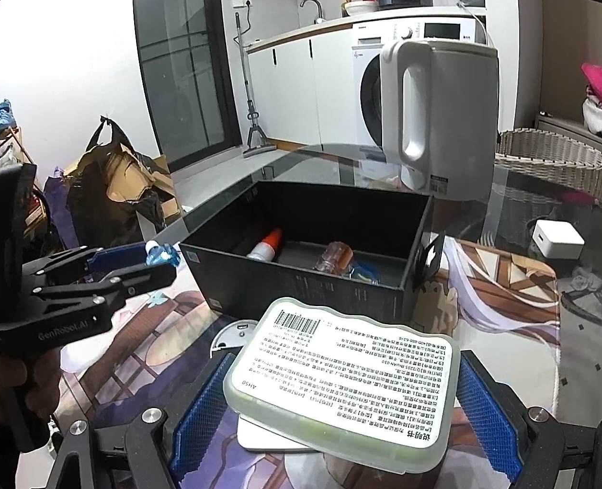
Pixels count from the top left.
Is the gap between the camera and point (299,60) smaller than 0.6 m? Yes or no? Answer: no
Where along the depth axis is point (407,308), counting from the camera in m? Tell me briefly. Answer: 0.179 m from the camera.
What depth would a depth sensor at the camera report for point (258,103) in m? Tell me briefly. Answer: That's 2.110 m.
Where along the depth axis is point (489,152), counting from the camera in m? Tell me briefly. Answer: 0.329 m or so.
